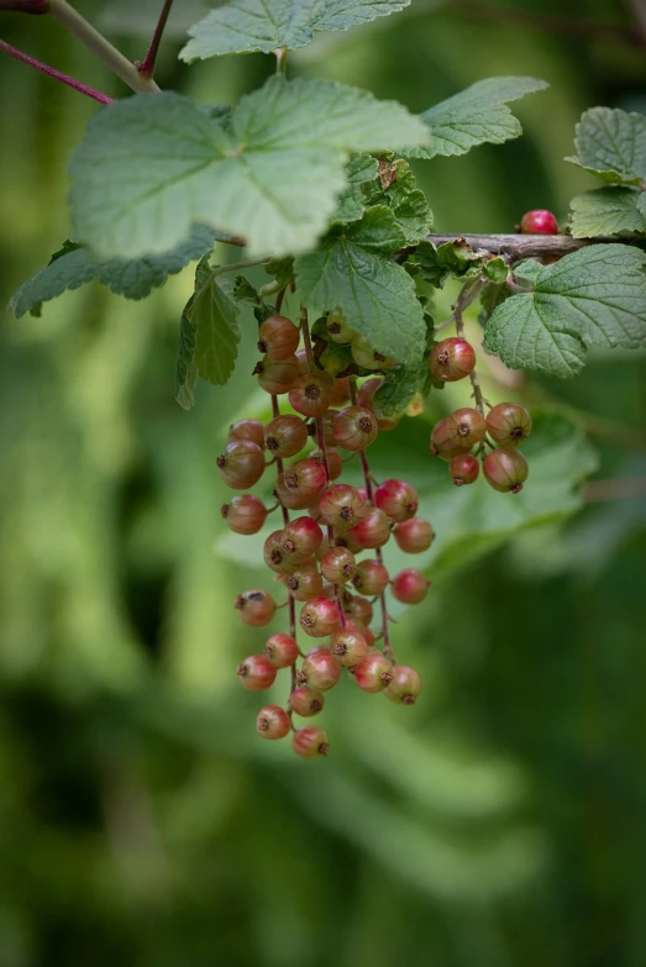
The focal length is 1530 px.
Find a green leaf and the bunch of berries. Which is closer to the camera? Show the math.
Green leaf: pixel (226, 166), depth ≈ 26.8 cm
Bunch of berries: pixel (321, 539), depth ≈ 31.5 cm
Depths: 26.8 < 31.5
Closer: green leaf
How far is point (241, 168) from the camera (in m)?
0.27
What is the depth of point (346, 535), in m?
0.32
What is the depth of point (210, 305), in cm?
31.7
